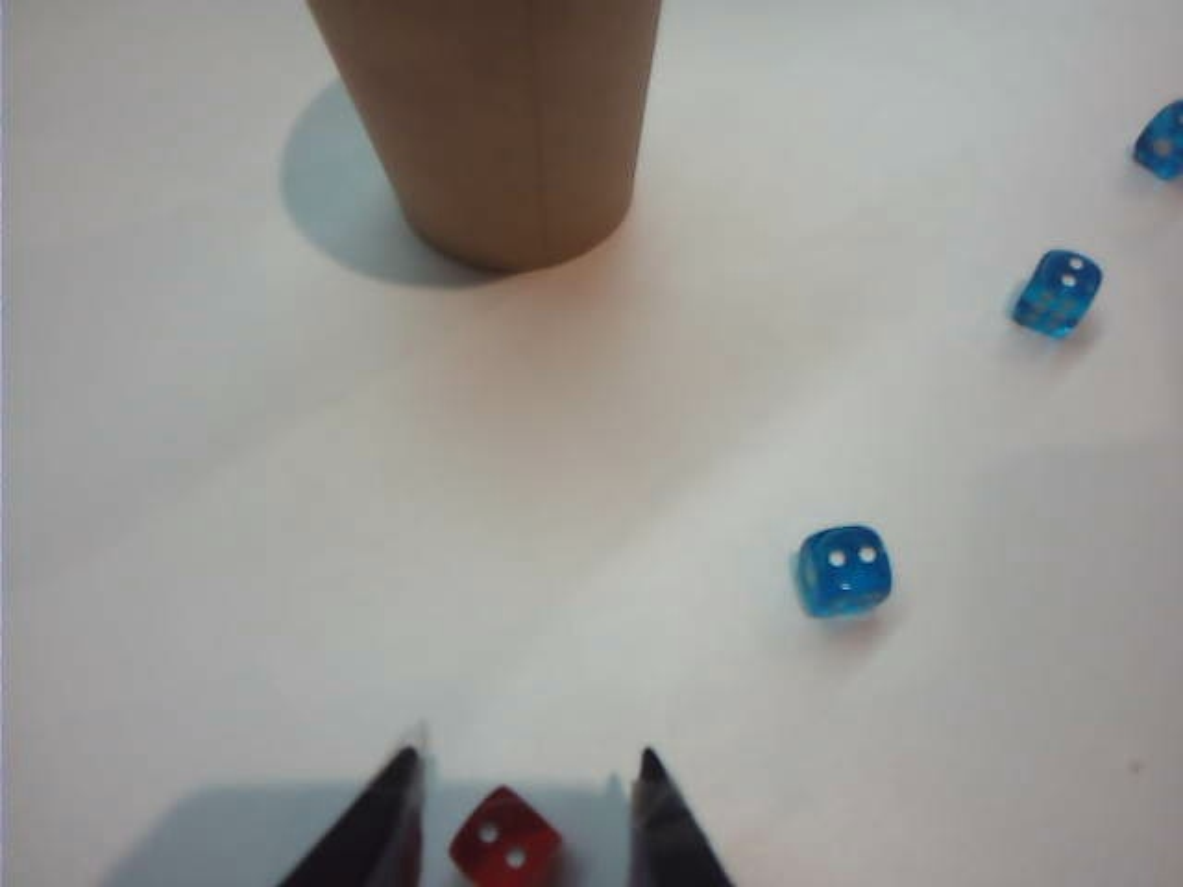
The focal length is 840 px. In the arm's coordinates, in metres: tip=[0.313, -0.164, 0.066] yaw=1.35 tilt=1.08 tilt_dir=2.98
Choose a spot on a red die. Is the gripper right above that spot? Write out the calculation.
Red die: at (509, 849)
Spot straight below the gripper: (552, 816)
Gap right in the picture ≈ -0.005 m
Gap up in the picture ≈ -0.003 m
Picture right, in the arm's axes = (cos(yaw), sin(yaw)) = (cos(1.35), sin(1.35)) = (0.219, 0.976)
Picture up, in the arm's axes = (-sin(yaw), cos(yaw)) = (-0.976, 0.219)
Move = gap right × picture right + gap up × picture up = -0.005 × (0.219, 0.976) + (-0.003) × (-0.976, 0.219) = (0.002, -0.006) m
Target = tip + move = (0.313, -0.164) + (0.002, -0.006) = (0.315, -0.170) m
Distance to move = √(0.002² + (-0.006)²) = 0.006 m
Lined up (within 0.02 m)? 0.006 < 0.02, so yes
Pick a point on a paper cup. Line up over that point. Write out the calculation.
Paper cup: at (496, 115)
Spot straight below the gripper: (552, 816)
Gap right in the picture ≈ -0.010 m
Gap up in the picture ≈ 0.097 m
Picture right, in the arm's axes = (cos(yaw), sin(yaw)) = (cos(1.35), sin(1.35)) = (0.219, 0.976)
Picture up, in the arm's axes = (-sin(yaw), cos(yaw)) = (-0.976, 0.219)
Move = gap right × picture right + gap up × picture up = -0.010 × (0.219, 0.976) + 0.097 × (-0.976, 0.219) = (-0.097, 0.011) m
Target = tip + move = (0.313, -0.164) + (-0.097, 0.011) = (0.216, -0.153) m
Distance to move = √((-0.097)² + 0.011²) = 0.098 m
Already lined up (within 0.02 m)? 0.098 ≥ 0.02, so no
